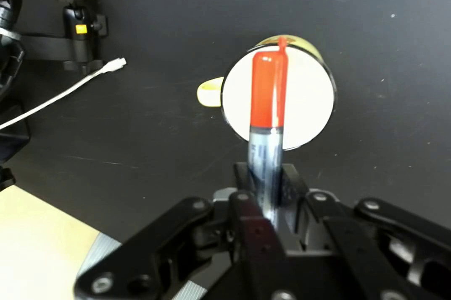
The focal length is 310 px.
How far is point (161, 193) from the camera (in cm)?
47.9
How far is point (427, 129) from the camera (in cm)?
32.2
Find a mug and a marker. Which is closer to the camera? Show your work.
Mug: at (224, 92), depth ≈ 27.6 cm
Marker: at (270, 61), depth ≈ 14.7 cm
Comparison: 14.7 < 27.6
Closer to the camera: marker
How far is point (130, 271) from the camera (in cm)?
8.6
